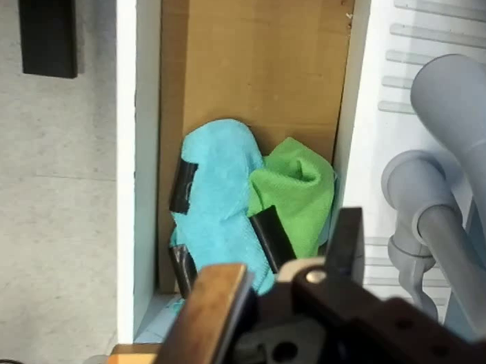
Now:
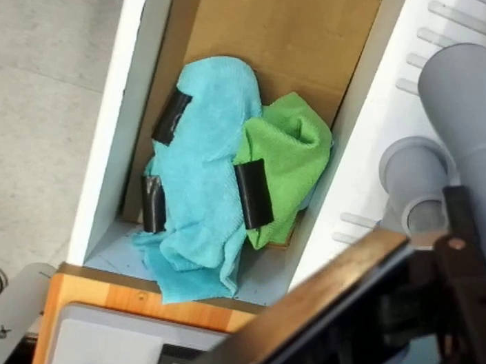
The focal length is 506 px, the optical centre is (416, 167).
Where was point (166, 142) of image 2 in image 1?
[183, 211]
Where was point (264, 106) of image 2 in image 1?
[264, 156]
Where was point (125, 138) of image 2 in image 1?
[145, 217]
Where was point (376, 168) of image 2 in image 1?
[379, 188]
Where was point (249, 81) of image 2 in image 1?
[245, 136]
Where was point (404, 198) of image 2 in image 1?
[410, 210]
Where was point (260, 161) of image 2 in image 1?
[271, 208]
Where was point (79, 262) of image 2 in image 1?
[129, 340]
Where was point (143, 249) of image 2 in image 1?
hidden
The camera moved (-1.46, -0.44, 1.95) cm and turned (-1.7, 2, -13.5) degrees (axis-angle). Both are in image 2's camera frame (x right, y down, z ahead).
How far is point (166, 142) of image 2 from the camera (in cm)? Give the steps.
Same point in image 1: (183, 211)
Lens distortion: small
Without the rotation = (183, 211) rotated by (1.7, -2, 13.5) degrees = (159, 138)
Parallax in x = 159 - 166 = -7 px, too small to triangulate
Depth by eye ≈ 41.2 cm
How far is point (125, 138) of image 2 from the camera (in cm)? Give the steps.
Same point in image 1: (145, 217)
Lens distortion: small
Without the rotation = (145, 217) rotated by (1.7, -2, 13.5) degrees = (120, 135)
Parallax in x = 120 - 125 = -5 px, too small to triangulate
Depth by eye ≈ 37.7 cm
